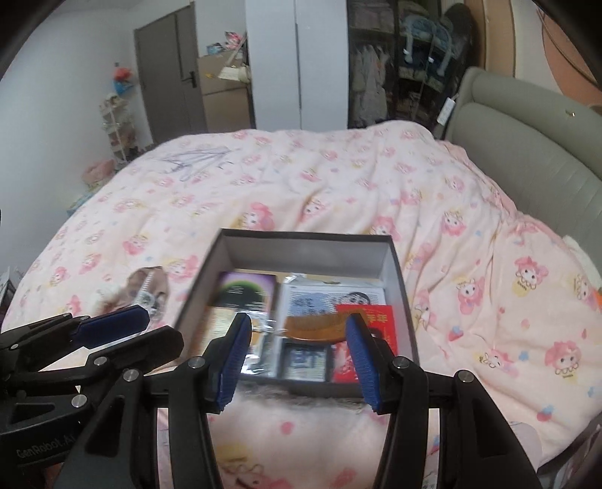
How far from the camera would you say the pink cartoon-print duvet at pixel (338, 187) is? Approximately 64.1 centimeters
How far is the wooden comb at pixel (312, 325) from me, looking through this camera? Approximately 32.7 centimeters
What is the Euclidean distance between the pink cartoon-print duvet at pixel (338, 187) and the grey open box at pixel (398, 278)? Approximately 39.8 centimeters
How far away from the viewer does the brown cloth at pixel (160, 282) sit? Approximately 42.4 centimeters
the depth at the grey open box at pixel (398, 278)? Approximately 31.8 centimeters
